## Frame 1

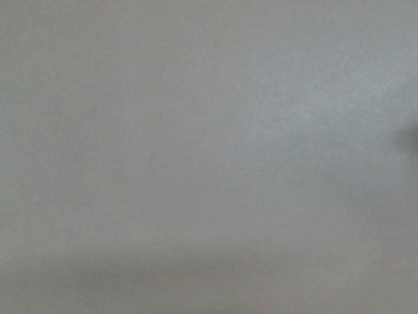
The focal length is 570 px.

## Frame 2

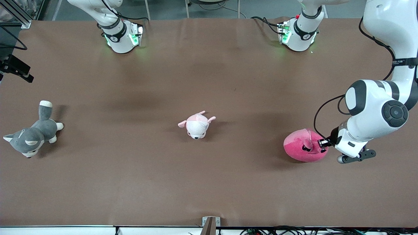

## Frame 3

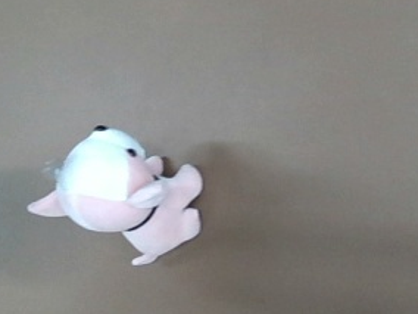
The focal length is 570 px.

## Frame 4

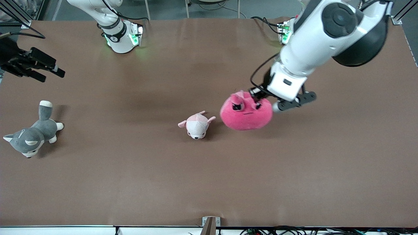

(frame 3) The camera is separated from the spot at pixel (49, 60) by 85.8 centimeters.
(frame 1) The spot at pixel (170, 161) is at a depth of 64.0 centimeters.
